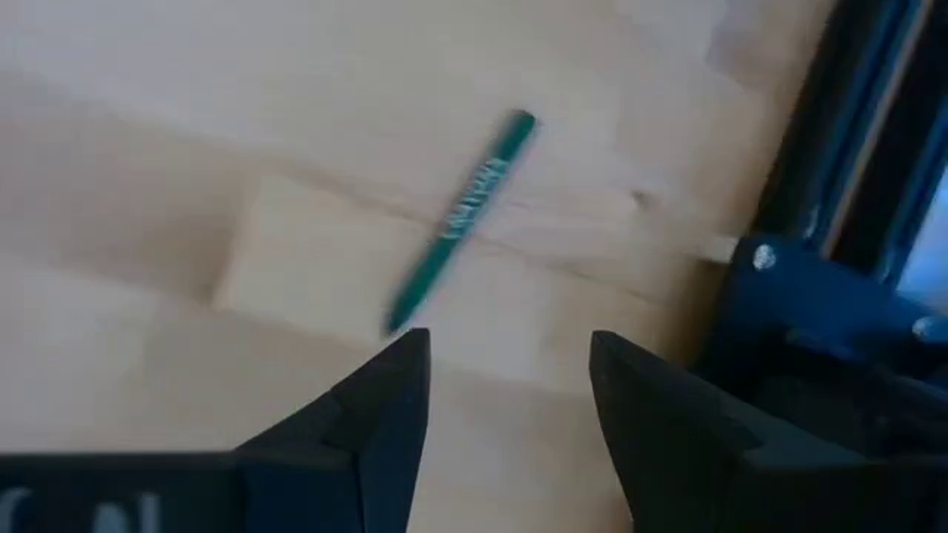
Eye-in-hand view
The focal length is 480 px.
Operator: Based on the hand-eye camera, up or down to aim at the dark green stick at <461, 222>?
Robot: up
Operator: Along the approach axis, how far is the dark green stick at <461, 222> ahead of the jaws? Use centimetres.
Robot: 6.4
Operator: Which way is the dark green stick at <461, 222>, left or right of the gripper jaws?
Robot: left
